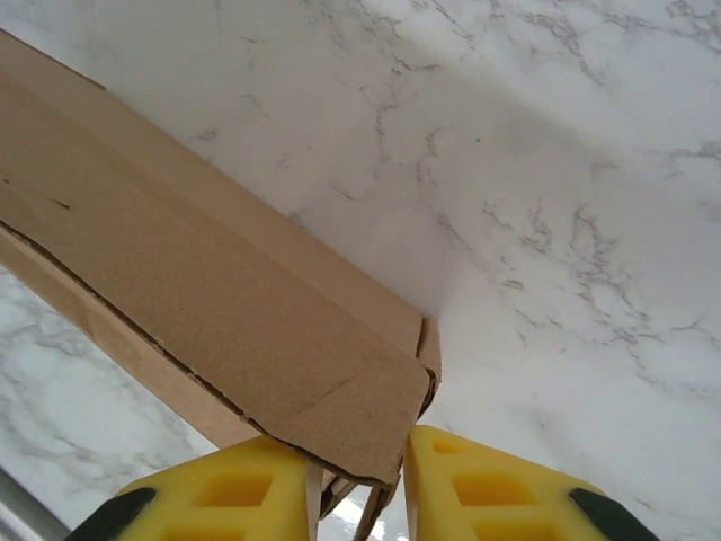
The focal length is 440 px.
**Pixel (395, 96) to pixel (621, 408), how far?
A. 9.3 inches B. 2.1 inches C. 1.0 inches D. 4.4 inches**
A.

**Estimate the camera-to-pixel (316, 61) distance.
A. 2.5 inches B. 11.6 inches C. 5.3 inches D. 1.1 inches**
B.

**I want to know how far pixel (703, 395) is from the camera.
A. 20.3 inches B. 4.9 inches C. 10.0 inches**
C.

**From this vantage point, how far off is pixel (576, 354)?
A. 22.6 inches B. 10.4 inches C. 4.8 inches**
B.

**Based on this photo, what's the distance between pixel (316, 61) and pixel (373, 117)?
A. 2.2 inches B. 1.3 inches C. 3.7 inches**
A.

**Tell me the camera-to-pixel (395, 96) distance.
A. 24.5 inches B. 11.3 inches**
B.

